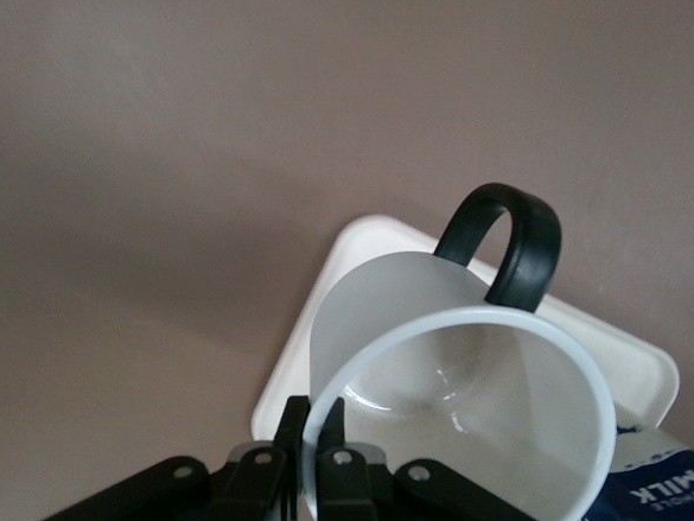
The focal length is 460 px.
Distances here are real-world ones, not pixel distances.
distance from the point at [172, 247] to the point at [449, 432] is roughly 25.7cm
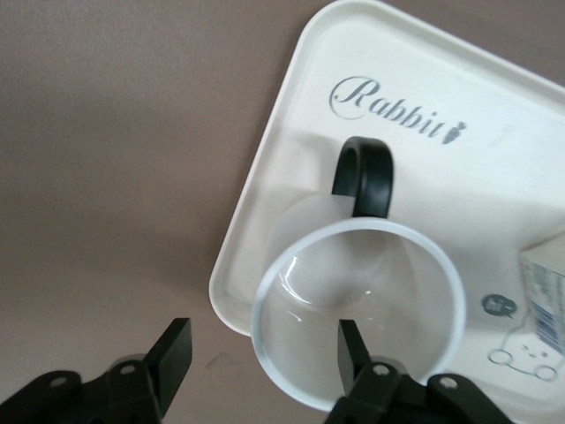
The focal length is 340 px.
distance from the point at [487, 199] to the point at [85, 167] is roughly 26.2cm
